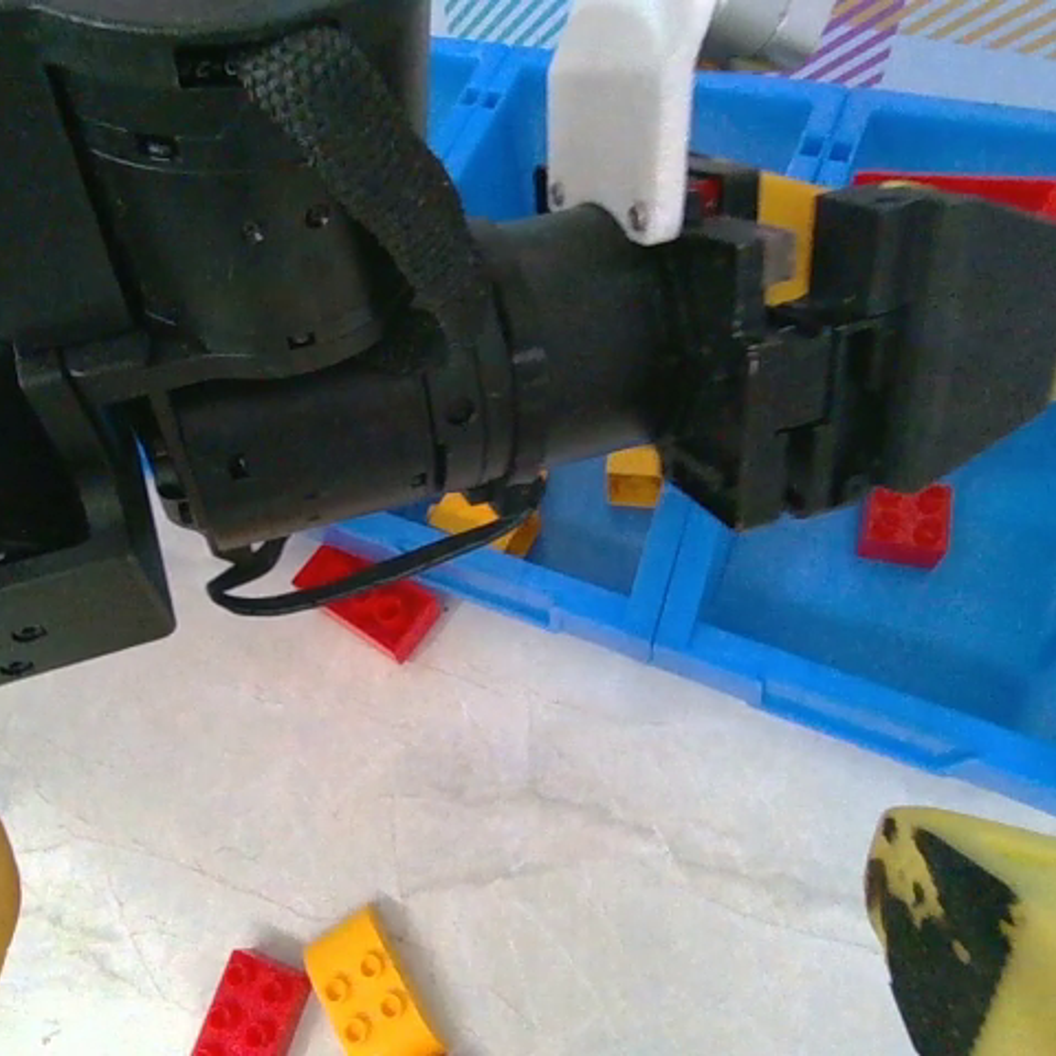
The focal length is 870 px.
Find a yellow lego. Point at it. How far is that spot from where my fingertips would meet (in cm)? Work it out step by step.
Where the fingertips would meet: pixel (439, 856), depth ~ 9.3 cm
Yellow lego: pixel (364, 995), depth ~ 33.3 cm
Forward = object depth - fingertip depth = 33.3 - 9.3 = 24.0 cm
Right of the fingertips ~ -2.5 cm
Down from the fingertips ~ 14.5 cm
Total distance = sqrt(forward**2 + right**2 + down**2) = sqrt(24.0**2 + (-2.5)**2 + 14.5**2) = 28.2 cm
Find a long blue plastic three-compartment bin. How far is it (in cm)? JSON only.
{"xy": [986, 669], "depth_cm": 34.9}
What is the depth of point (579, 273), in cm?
17.3
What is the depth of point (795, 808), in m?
0.345
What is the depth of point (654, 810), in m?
0.355
